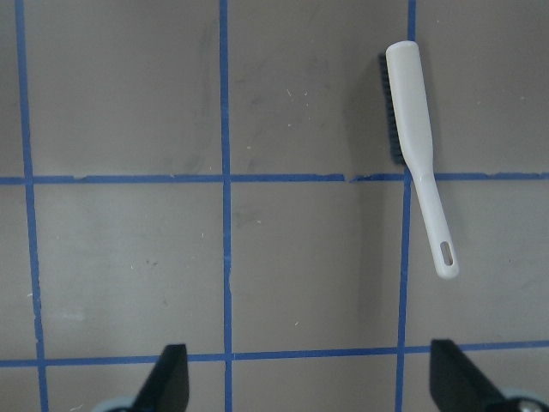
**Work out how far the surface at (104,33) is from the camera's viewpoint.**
About 0.478 metres

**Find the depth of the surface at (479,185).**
About 0.530 metres

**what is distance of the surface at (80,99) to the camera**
About 0.485 metres

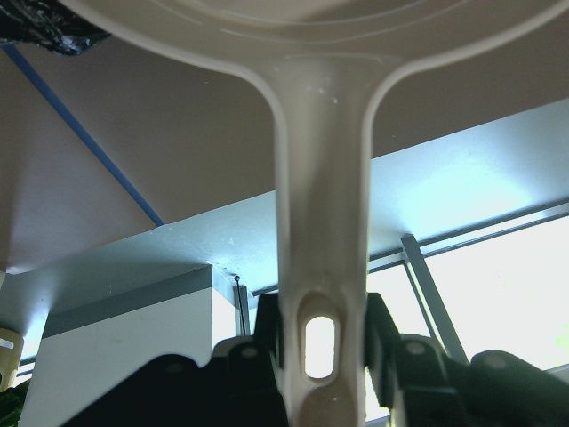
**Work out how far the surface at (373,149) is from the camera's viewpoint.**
About 0.445 metres

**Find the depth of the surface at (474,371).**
About 0.107 metres

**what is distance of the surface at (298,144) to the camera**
About 0.136 metres

